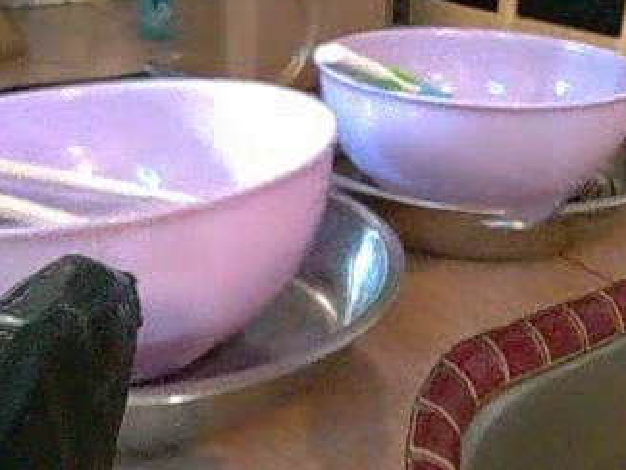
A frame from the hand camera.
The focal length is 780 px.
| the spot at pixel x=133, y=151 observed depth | 0.28 m |
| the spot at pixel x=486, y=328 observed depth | 0.26 m |
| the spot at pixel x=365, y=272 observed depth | 0.24 m |
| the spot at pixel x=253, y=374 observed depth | 0.18 m |
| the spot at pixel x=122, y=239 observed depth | 0.17 m |
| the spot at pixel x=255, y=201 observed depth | 0.18 m |
